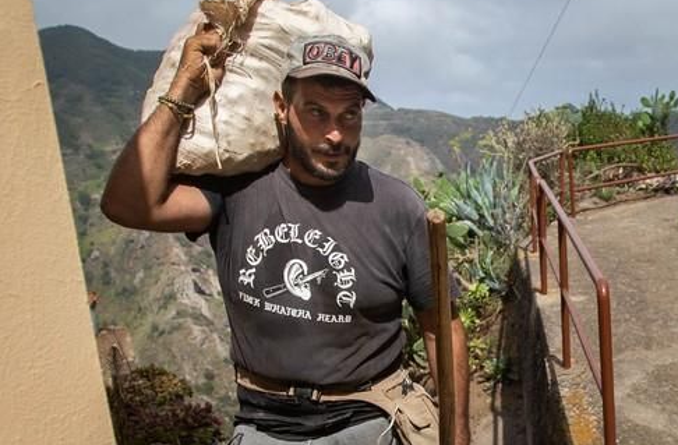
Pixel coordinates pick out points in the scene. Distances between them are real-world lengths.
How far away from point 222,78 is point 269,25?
222mm

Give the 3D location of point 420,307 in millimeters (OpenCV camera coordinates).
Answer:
(259, 270, 2690)

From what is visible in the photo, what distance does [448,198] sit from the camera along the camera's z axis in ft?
30.1

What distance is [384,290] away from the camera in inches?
102

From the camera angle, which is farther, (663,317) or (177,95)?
(663,317)

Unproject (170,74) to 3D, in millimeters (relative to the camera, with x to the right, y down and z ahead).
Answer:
(-507, -447, 2600)

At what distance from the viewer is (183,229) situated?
2611 mm

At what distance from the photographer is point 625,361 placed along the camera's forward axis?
17.6 ft

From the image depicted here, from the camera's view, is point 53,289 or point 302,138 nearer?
point 53,289

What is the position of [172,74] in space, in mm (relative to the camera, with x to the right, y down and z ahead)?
(-502, -446, 2598)

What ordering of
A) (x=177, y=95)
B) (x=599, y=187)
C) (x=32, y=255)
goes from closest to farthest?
1. (x=32, y=255)
2. (x=177, y=95)
3. (x=599, y=187)

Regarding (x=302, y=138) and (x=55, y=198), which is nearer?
(x=55, y=198)

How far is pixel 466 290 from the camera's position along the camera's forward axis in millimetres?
8413

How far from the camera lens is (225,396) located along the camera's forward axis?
77161mm

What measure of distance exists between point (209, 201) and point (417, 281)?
691 millimetres

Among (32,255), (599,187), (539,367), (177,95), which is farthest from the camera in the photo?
(599,187)

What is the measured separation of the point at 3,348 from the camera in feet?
5.32

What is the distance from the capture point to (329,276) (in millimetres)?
2568

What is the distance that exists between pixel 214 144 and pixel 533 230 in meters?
5.78

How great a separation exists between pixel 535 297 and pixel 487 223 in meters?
2.55

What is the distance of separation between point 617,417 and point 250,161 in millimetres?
2827

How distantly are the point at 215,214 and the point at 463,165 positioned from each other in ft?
24.1

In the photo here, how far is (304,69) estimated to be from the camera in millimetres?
2517
